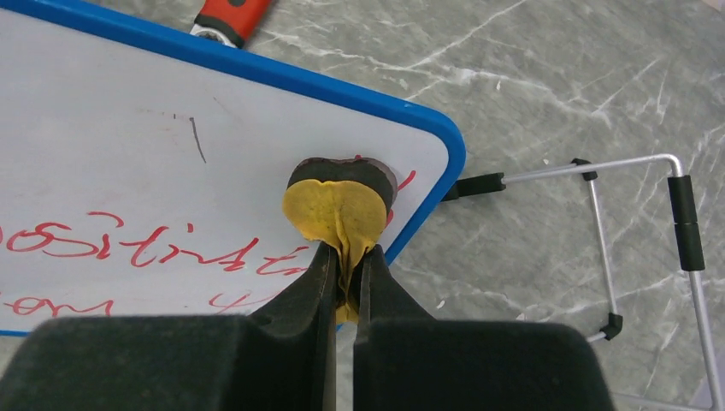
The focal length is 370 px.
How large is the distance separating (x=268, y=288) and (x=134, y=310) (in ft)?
0.247

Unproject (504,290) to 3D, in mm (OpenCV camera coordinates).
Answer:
(113, 72, 307)

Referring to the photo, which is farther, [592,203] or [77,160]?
[592,203]

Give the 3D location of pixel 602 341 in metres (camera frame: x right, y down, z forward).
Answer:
(0.208, 0.122, 0.328)

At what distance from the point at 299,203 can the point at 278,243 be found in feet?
0.175

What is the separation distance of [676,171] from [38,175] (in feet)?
0.991

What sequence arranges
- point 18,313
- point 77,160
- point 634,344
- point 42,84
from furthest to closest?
point 634,344 → point 18,313 → point 77,160 → point 42,84

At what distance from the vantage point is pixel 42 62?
0.097m

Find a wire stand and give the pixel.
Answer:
[686,224]

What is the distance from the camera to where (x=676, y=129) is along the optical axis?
1.176ft

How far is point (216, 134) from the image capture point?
11.8 centimetres

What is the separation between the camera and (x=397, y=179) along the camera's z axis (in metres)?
0.135

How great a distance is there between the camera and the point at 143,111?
0.111 m

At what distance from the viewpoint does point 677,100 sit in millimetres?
360

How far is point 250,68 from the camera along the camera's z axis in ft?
0.336

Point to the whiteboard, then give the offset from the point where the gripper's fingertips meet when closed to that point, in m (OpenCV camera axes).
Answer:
(170, 145), offset (-0.059, -0.038, -0.028)

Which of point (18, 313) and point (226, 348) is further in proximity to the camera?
point (18, 313)

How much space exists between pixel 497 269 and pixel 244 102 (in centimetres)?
25.7

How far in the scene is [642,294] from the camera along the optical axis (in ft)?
1.119
